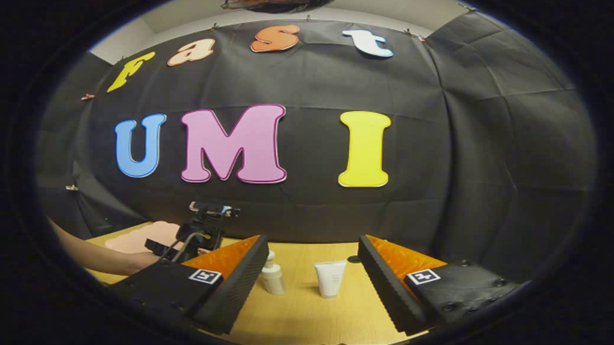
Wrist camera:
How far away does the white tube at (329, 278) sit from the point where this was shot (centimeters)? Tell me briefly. In camera coordinates, the white tube at (329, 278) has a depth of 31.1 cm.
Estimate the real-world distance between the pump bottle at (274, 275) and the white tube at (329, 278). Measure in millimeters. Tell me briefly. Between the pump bottle at (274, 275) and the white tube at (329, 278), the distance is 117 mm.
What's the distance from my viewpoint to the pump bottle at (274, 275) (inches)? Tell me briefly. The camera is separated from the pump bottle at (274, 275) by 12.4 in.
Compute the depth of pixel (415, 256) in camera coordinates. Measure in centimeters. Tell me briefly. Pixel (415, 256) lies at roughly 8.8 cm from the camera.
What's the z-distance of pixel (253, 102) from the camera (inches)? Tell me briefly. Relative to the camera, pixel (253, 102) sits at a depth of 20.2 in.
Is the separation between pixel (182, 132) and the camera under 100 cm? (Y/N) Y.
